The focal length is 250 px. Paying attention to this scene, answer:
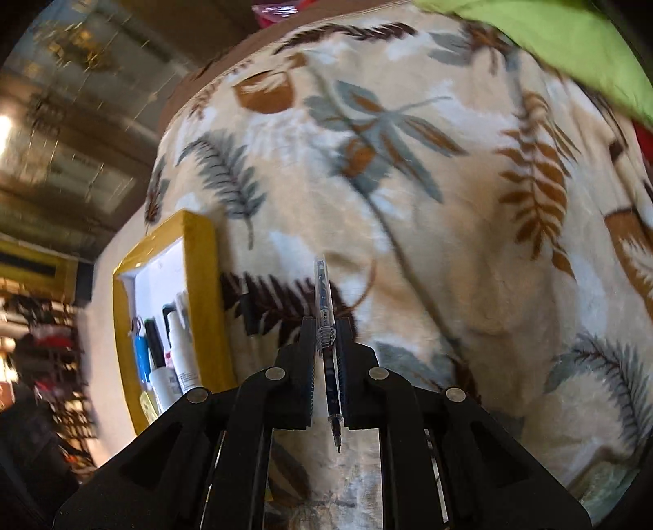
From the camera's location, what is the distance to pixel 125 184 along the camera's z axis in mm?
1100

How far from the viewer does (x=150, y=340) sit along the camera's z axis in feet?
0.86

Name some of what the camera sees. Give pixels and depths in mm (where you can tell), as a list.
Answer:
- clear ballpoint pen (325, 322)
- yellow-rimmed tray (200, 294): 203 mm
- leaf-print blanket (429, 253): 161 mm

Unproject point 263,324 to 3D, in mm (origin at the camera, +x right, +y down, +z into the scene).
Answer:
(-53, 50, 211)

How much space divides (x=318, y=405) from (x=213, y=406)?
0.425ft

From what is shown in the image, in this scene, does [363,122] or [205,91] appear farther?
[205,91]

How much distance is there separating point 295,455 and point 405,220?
0.710 ft

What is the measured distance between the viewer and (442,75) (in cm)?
17.5

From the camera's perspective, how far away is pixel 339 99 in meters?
0.21

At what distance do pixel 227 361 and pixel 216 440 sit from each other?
0.16 meters

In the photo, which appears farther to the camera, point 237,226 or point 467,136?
point 237,226

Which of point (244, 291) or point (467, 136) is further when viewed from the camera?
point (244, 291)

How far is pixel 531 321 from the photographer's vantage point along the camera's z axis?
4.80 inches

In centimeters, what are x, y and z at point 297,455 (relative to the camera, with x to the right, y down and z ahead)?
(-2.3, 16.6, 17.5)

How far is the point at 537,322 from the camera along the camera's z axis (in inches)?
4.70

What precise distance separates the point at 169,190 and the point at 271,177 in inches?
8.15

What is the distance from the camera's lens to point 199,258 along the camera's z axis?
21.4 cm

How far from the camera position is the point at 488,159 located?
14.5 centimetres
